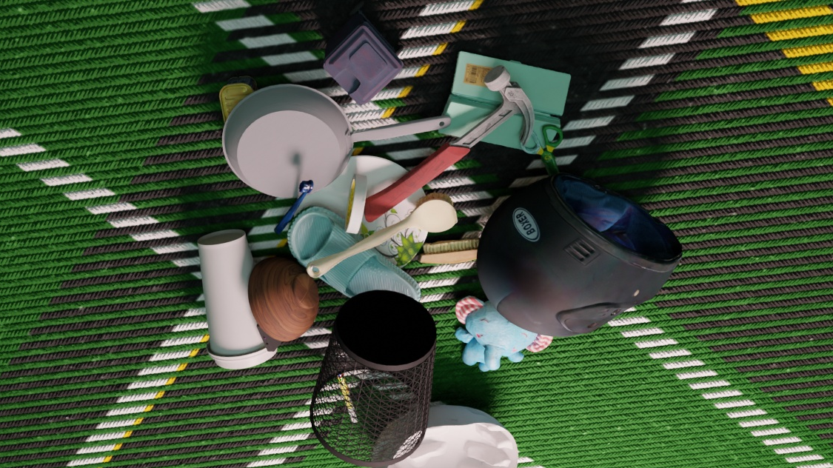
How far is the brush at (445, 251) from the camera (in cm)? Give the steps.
Edges: (421, 255), (477, 250)
Actual size parallel to the image plane ≈ 9.8 cm
Size in the image = √((477 − 421)² + (255 − 250)²) = 56 px
Focal length ≈ 680 px
Depth = focal length × actual size / size in the image = 680 × 9.8 / 56 = 119.0 cm
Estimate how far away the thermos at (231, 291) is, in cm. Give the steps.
Edges: (210, 233), (252, 367)
Actual size parallel to the image plane ≈ 24.5 cm
Size in the image = √((252 − 210)² + (367 − 233)²) = 140 px
Depth = focal length × actual size / size in the image = 680 × 24.5 / 140 = 119.0 cm
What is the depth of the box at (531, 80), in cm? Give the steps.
Edges: (444, 107), (561, 132)
Actual size parallel to the image plane ≈ 18.8 cm
Size in the image = √((561 − 444)² + (132 − 107)²) = 120 px
Depth = focal length × actual size / size in the image = 680 × 18.8 / 120 = 106.5 cm
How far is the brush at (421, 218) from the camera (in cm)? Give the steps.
Edges: (307, 264), (455, 209)
Actual size parallel to the image plane ≈ 25.3 cm
Size in the image = √((455 − 307)² + (264 − 209)²) = 158 px
Depth = focal length × actual size / size in the image = 680 × 25.3 / 158 = 108.9 cm
